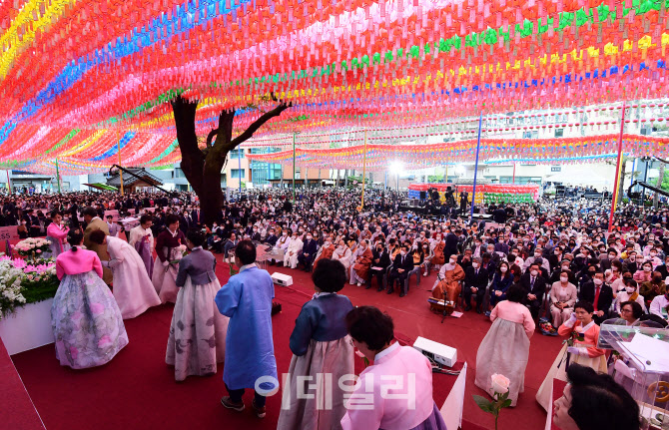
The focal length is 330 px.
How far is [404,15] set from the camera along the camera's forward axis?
4.09m

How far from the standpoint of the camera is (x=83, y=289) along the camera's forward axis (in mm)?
3664

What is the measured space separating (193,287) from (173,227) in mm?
1792

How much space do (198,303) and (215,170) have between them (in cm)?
810

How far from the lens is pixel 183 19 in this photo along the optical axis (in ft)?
13.2

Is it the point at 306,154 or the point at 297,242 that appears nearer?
the point at 297,242

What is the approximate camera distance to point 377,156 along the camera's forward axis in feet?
71.3

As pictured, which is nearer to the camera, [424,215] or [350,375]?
[350,375]

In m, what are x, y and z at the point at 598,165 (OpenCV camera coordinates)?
(24.99, -4.72, 31.56)

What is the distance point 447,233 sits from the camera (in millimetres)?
9539

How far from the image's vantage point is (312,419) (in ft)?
7.79

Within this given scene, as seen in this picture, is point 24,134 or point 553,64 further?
point 24,134

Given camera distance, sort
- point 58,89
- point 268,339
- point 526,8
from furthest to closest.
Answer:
1. point 58,89
2. point 526,8
3. point 268,339

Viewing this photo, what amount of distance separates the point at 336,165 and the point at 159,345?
85.4 feet

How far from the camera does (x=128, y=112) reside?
1027cm

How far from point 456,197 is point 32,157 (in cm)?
2700

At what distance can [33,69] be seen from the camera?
19.9 ft

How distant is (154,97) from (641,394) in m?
9.24

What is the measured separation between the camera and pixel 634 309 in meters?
3.53

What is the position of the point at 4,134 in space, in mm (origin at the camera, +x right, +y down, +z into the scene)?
(-14568, -3570, 14727)

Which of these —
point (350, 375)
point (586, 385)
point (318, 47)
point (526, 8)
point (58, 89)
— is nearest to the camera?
point (586, 385)

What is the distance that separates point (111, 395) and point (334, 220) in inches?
373

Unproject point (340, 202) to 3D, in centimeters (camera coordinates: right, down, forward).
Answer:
(43, -86, 2211)
